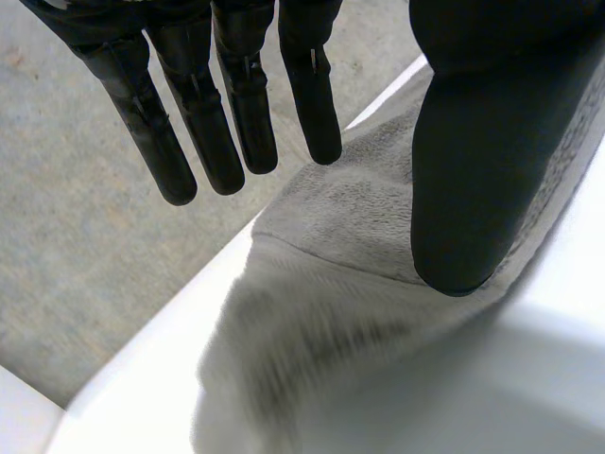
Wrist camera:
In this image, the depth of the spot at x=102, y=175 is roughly 0.575 meters.
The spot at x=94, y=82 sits 0.566 meters from the camera.
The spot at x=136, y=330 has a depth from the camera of 0.596 meters.
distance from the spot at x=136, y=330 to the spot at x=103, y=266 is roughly 0.116 meters
